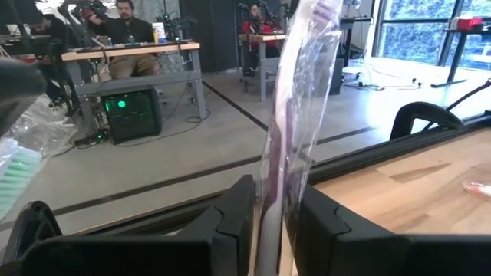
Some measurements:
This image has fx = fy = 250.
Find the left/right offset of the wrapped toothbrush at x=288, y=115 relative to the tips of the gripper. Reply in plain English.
To line the gripper up with the wrapped toothbrush at x=288, y=115, it needs to move 0.4 centimetres right.
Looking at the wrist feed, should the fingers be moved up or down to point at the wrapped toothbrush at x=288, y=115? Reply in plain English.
In the wrist camera frame, the gripper points at the wrapped toothbrush at x=288, y=115 by going up.
